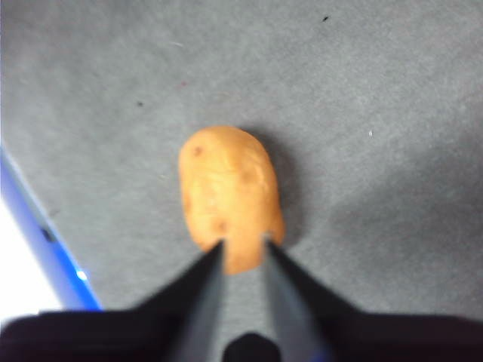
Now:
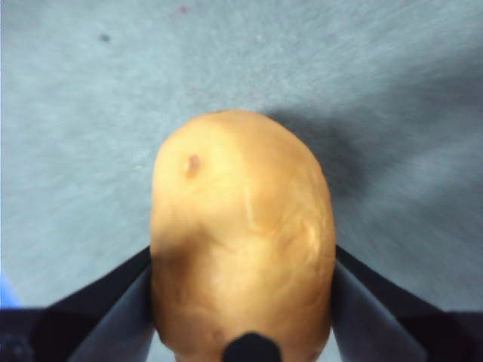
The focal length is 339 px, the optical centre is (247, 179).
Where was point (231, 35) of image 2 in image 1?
[211, 93]
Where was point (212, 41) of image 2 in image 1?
[200, 98]
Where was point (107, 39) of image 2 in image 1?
[141, 104]
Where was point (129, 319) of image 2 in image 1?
on the gripper
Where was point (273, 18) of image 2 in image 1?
[233, 82]
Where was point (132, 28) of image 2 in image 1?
[155, 96]
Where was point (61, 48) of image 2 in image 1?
[114, 112]
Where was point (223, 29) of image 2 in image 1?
[206, 91]
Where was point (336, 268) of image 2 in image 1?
on the gripper
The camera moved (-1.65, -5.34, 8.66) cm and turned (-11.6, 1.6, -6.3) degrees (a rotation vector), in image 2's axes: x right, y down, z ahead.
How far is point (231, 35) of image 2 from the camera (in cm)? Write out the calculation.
In image 1: (211, 93)
Lens distortion: small
Without the rotation = (211, 93) rotated by (11.6, -1.6, 6.3) degrees = (213, 10)
Disparity in y = 10 - 35 = -25 px
Pixels from centre = 10 - 179 = -169 px
Depth = (focal length × move down - pixels from centre × move ahead) / disparity = (339 × (-5.34) - (-169) × 8.66) / (-25) = (-1810.26 - (-1463.54)) / (-25) = -346.72 / (-25) = 13.9 cm
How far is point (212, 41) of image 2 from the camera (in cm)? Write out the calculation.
In image 1: (200, 98)
Lens distortion: small
Without the rotation = (200, 98) rotated by (11.6, -1.6, 6.3) degrees = (200, 14)
Disparity in y = 14 - 41 = -27 px
Pixels from centre = 14 - 179 = -165 px
Depth = (focal length × move down - pixels from centre × move ahead) / disparity = (339 × (-5.34) - (-165) × 8.66) / (-27) = (-1810.26 - (-1428.9)) / (-27) = -381.36 / (-27) = 14.1 cm
